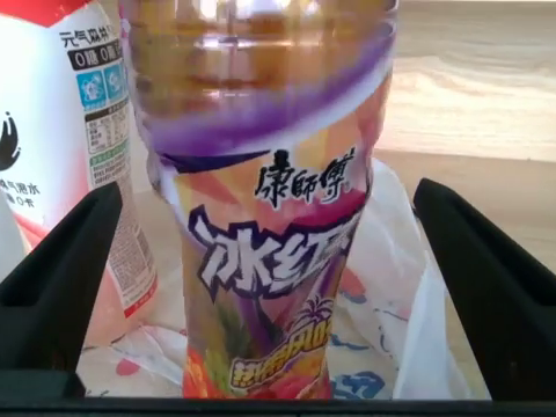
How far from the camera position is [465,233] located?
103mm

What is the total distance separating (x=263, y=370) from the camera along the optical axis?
126mm

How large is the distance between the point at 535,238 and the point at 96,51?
35.7 cm

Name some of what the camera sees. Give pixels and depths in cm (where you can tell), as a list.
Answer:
- pink bottle [48,139]: 13.9 cm
- tea bottle [268,232]

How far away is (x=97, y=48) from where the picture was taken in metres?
0.141

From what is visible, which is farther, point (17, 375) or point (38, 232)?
point (38, 232)

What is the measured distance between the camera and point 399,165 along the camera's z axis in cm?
44.2

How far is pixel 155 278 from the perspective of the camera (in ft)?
0.754

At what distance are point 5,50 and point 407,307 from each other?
0.695 ft

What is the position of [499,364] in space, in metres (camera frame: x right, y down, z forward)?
(0.049, 0.035, 0.090)

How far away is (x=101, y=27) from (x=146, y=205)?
6.33 inches

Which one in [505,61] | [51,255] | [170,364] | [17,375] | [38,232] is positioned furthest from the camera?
[505,61]

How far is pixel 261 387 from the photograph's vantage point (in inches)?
5.21

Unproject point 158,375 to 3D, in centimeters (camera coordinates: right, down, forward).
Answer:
(-6.5, 9.1, 20.3)

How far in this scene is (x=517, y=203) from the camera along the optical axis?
0.384 meters

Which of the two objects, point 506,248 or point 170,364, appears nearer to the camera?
point 506,248

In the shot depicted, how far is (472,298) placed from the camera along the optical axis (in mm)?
101

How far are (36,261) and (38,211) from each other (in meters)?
0.092
